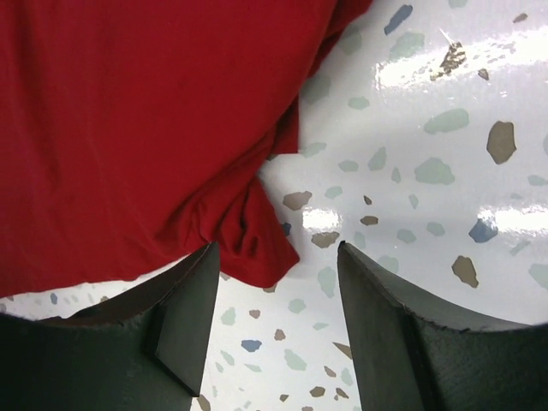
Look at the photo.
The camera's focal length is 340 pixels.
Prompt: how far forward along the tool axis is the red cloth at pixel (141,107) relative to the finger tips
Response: approx. 11.2 cm

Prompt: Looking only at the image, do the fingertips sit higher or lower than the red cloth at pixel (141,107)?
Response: lower

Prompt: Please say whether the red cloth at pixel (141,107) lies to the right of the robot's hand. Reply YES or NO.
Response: NO

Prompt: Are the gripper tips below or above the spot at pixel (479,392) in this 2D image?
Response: above

